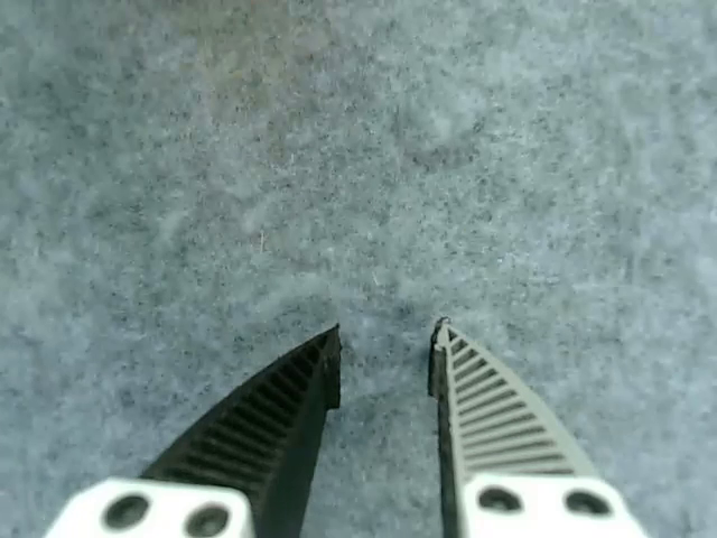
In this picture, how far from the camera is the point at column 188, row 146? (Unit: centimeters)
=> 13.9
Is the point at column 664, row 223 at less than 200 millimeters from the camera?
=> Yes
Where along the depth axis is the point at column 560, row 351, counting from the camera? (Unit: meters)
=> 0.125
